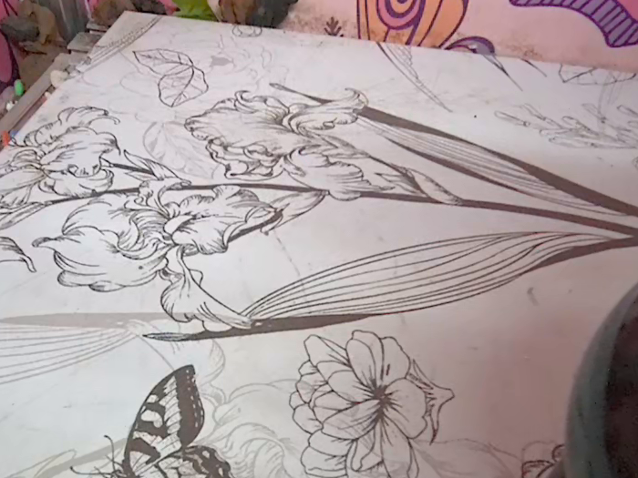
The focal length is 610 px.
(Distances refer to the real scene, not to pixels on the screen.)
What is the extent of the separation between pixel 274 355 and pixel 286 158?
118mm

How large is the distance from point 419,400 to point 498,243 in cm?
9.0

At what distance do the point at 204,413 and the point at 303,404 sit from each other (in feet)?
0.11

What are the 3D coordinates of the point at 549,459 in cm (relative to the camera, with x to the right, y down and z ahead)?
(7.4, 6.8, 20.0)

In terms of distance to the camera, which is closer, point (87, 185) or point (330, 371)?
point (330, 371)

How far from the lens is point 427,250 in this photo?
270 mm

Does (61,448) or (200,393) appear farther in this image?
(200,393)

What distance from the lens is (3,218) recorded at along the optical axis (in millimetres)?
271

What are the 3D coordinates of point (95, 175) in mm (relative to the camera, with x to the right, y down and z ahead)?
(-110, -28, 297)

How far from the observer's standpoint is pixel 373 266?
26.1cm

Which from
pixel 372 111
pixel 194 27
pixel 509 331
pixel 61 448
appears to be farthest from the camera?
pixel 194 27

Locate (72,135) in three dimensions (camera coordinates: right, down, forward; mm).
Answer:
(-130, -49, 319)

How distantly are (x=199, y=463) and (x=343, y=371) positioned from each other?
62 mm

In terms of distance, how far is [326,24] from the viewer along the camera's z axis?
442 millimetres

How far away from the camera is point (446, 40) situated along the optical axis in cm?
43.3

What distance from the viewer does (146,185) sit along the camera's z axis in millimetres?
292

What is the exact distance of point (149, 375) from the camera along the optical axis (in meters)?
0.21

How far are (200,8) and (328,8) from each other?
0.09m

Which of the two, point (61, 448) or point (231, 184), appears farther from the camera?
point (231, 184)

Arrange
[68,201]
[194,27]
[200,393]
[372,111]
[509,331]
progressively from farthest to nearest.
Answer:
[194,27] > [372,111] > [68,201] > [509,331] > [200,393]

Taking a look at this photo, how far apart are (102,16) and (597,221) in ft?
1.16

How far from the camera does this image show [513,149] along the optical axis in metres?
0.33

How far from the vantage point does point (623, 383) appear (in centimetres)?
10.1
